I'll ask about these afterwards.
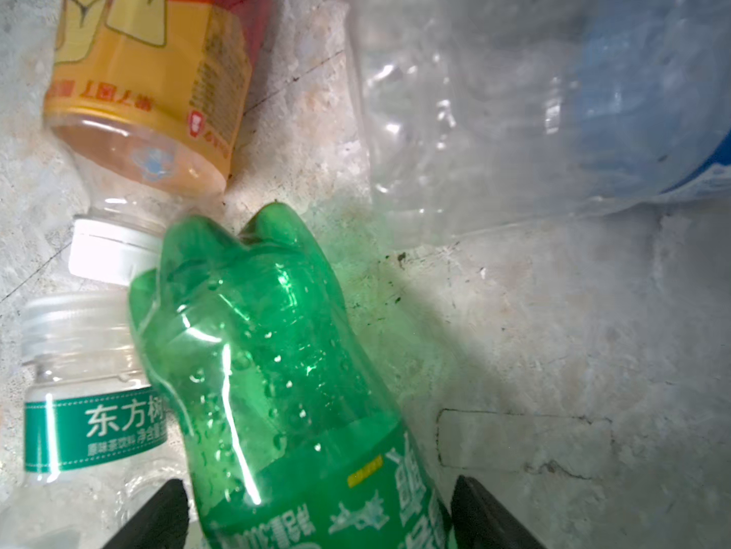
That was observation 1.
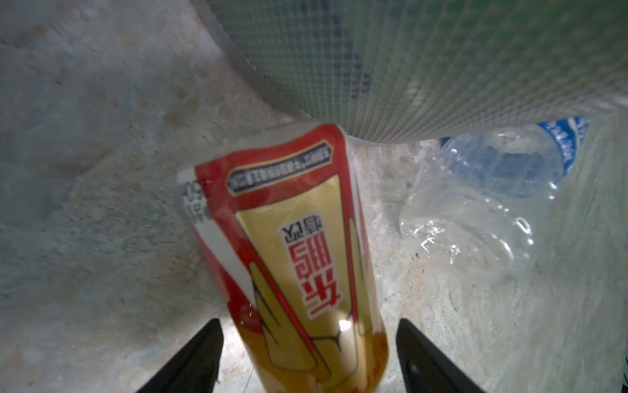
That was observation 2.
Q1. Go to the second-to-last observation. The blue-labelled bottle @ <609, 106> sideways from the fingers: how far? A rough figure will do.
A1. Right: 0.06 m.

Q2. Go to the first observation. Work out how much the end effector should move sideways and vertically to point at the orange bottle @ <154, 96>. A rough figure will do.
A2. Left: 0.04 m, up: 0.09 m.

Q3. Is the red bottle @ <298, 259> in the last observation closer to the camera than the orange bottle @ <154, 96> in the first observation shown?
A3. Yep.

